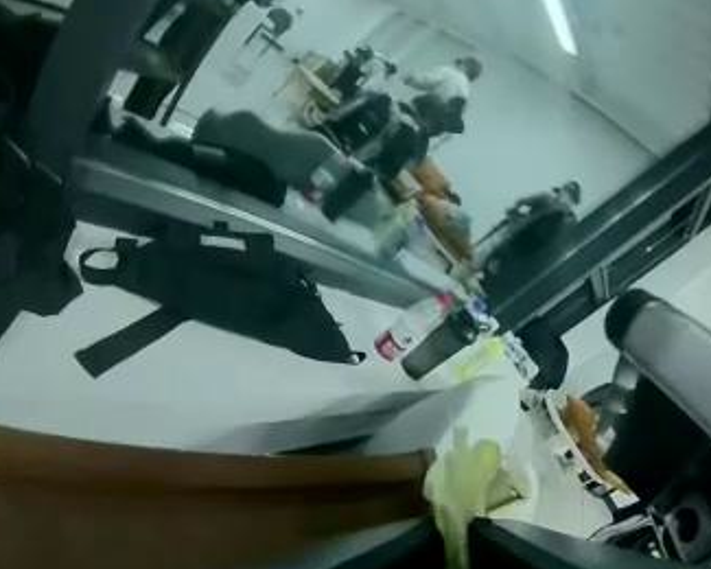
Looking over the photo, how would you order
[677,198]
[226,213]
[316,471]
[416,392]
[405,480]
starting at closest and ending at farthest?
[316,471], [405,480], [226,213], [416,392], [677,198]

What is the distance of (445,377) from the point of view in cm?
88.4

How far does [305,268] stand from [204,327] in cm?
25.0

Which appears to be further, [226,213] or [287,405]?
[226,213]

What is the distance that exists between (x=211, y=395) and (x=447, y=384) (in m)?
0.647

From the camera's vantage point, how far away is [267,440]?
46.5cm

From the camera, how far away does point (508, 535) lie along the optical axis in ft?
0.220

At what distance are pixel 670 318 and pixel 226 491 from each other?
155mm

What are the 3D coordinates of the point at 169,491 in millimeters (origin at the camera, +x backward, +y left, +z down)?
(-84, 58, 56)

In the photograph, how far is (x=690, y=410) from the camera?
6.9cm

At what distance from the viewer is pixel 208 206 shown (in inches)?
25.23

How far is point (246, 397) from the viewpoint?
1.573 feet

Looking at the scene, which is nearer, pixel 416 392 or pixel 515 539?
pixel 515 539

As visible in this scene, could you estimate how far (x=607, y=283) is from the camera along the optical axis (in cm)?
172.5

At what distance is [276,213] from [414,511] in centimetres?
77.4

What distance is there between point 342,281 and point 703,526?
31.96 inches

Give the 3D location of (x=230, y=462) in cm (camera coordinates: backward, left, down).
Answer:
(-9.3, 4.1, 5.2)

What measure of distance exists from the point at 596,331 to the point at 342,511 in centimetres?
258.0

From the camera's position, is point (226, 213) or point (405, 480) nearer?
point (405, 480)

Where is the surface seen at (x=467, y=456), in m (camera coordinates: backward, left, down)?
(-0.094, -0.035, 0.056)

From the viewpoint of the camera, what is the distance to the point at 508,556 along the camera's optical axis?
61 millimetres

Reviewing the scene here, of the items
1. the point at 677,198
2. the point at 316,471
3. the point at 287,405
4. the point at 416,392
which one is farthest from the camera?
the point at 677,198

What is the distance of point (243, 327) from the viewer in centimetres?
54.4
